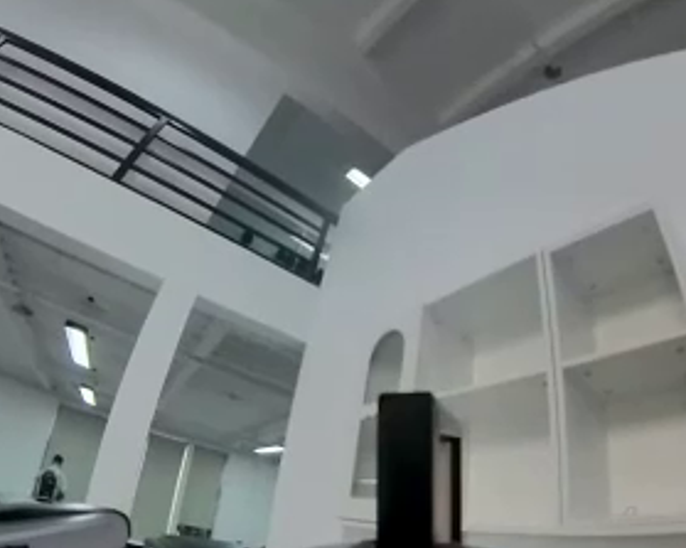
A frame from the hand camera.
range the point at (x=129, y=156) to the point at (x=674, y=396) (meters):
3.22
the point at (x=298, y=158) / the point at (x=106, y=146) distance (meters):
1.96
the point at (x=129, y=156) vs the point at (x=645, y=249) nearer:
point at (x=645, y=249)
the point at (x=106, y=146) distance to camera (meters):
2.54
